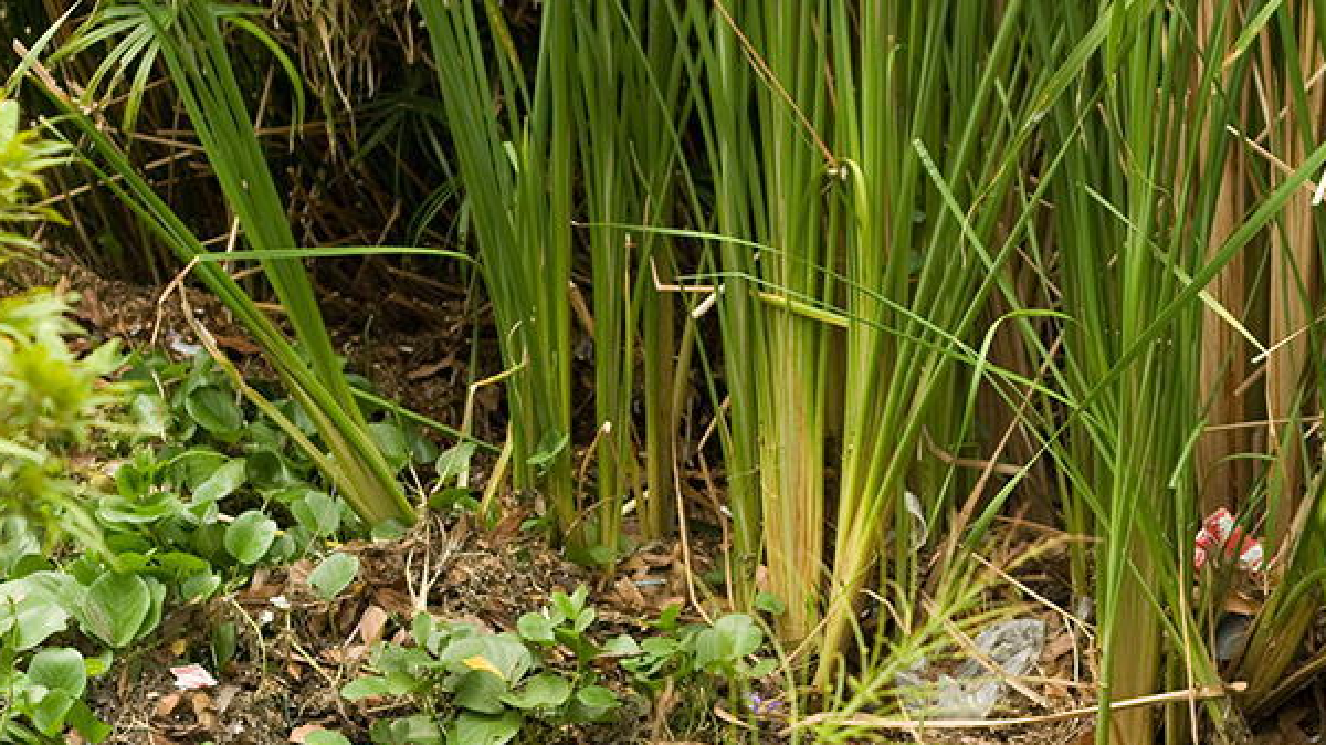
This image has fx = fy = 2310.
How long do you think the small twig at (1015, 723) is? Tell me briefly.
The estimate for the length of the small twig at (1015, 723) is 0.40 metres.
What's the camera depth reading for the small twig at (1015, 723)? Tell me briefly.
Along the camera's viewing axis, the small twig at (1015, 723) is 2.02 metres out.
